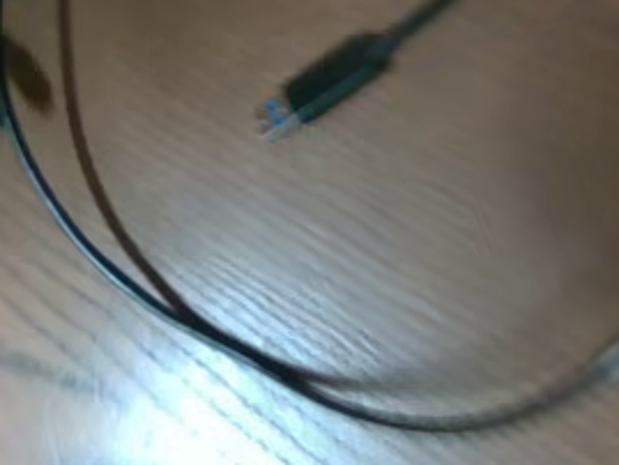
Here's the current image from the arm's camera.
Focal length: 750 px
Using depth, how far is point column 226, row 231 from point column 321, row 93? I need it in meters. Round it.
0.05 m
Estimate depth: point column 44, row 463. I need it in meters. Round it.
0.27 m
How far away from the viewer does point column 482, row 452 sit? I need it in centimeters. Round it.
23 cm
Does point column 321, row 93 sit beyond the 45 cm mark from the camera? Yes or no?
No
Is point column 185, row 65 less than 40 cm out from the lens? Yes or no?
Yes
